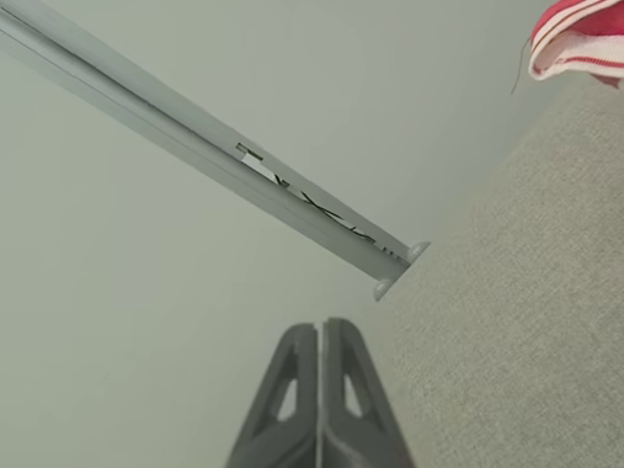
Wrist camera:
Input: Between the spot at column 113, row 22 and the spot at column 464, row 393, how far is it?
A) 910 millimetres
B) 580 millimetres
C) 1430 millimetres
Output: B)
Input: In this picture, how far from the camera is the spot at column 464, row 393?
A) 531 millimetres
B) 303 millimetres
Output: B)
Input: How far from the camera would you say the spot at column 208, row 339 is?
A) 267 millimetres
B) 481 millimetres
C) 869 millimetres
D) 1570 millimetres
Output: C)
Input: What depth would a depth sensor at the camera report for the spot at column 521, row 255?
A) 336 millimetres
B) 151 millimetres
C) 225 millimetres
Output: A)
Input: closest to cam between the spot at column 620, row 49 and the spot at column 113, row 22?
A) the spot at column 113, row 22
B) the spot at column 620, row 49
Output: B)
